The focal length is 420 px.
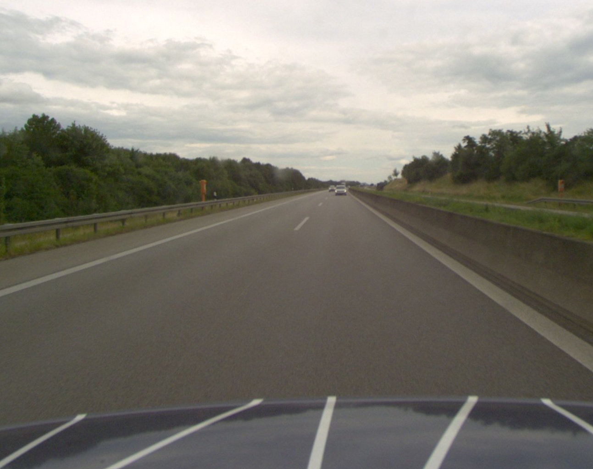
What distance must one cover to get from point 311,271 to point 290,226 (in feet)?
30.6

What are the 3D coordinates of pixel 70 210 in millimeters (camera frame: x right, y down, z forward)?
(-21055, -2502, 41523)

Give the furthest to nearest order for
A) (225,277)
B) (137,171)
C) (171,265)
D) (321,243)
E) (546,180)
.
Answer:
(137,171)
(546,180)
(321,243)
(171,265)
(225,277)

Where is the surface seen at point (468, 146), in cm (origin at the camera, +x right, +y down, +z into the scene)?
(2940, -1488, 6706)

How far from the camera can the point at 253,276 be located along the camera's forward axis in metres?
7.98

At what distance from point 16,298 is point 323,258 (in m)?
5.67

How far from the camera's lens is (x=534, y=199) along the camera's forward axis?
126ft

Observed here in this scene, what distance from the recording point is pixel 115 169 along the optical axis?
58.4m

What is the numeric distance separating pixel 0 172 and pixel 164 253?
35589mm

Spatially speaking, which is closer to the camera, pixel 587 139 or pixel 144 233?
pixel 144 233

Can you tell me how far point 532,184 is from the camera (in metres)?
44.5

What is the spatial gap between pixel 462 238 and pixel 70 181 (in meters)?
47.1

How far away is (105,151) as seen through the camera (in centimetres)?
5653

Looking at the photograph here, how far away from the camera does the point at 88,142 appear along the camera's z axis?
55.5m

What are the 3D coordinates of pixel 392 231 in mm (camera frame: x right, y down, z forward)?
(3386, -134, 14272)

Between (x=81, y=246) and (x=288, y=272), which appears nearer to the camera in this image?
(x=288, y=272)

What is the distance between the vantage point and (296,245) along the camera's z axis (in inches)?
465

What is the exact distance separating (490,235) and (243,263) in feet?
16.8

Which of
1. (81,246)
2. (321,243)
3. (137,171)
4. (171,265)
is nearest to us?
(171,265)

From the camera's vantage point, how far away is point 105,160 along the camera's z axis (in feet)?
187

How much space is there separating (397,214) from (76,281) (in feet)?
43.2

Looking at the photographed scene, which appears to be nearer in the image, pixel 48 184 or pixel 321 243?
pixel 321 243

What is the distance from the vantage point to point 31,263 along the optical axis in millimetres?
10588
